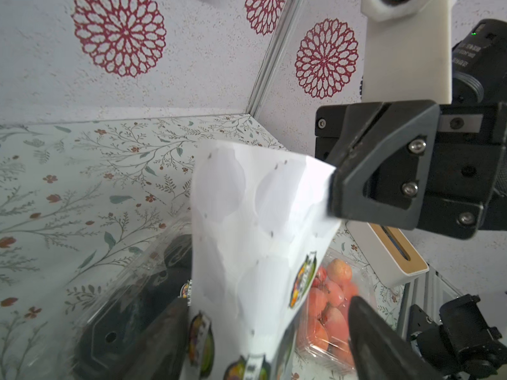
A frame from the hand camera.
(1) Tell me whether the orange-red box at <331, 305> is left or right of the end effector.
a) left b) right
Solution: b) right
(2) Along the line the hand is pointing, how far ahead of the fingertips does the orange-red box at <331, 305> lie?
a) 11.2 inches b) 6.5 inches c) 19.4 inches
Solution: b) 6.5 inches
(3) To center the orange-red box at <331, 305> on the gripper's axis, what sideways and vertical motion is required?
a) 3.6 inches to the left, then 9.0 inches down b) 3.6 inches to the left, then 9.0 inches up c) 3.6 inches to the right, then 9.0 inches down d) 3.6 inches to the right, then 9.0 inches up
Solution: c) 3.6 inches to the right, then 9.0 inches down
